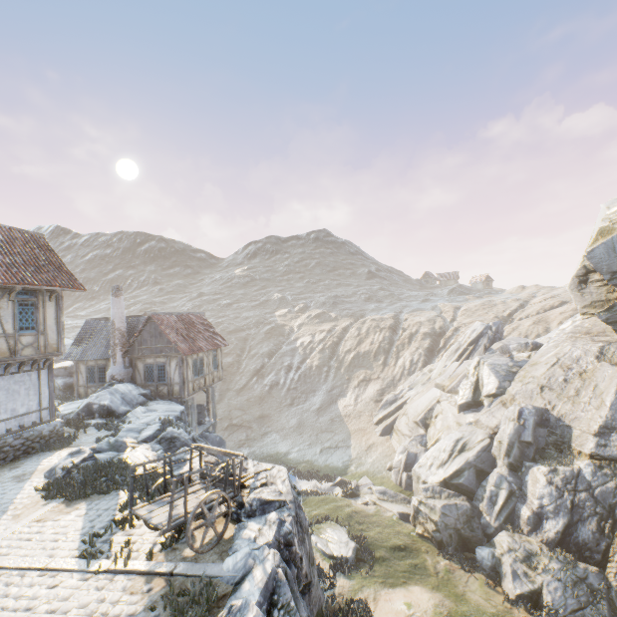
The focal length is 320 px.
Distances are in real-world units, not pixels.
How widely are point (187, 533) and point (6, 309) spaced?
12212 mm

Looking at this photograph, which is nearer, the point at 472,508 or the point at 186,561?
the point at 186,561

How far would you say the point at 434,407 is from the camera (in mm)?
30391

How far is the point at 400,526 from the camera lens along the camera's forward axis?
2008cm

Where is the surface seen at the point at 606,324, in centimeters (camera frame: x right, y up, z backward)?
(1942, -109, -2050)

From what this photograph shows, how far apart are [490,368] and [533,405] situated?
546 cm

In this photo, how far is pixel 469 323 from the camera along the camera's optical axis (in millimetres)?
50050

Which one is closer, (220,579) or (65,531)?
(220,579)

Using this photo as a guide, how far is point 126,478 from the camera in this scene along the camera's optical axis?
33.7ft

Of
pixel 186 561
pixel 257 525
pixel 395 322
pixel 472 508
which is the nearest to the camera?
pixel 186 561

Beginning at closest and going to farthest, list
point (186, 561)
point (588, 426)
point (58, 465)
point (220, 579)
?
point (220, 579), point (186, 561), point (58, 465), point (588, 426)

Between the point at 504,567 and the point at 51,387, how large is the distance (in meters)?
22.9

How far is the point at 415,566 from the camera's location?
16207 millimetres

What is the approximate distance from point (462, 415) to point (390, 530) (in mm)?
11519

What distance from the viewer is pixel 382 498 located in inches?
926

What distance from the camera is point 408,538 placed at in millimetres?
18840

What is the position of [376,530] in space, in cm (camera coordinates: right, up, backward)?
(419, -1369, -1947)

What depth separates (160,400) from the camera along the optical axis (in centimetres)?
2162

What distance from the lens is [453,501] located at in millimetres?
18661

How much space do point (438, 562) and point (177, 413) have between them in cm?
1603

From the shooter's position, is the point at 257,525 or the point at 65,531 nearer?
the point at 257,525

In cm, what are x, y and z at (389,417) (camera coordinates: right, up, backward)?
(919, -1238, -3593)

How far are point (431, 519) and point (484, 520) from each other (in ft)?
9.66
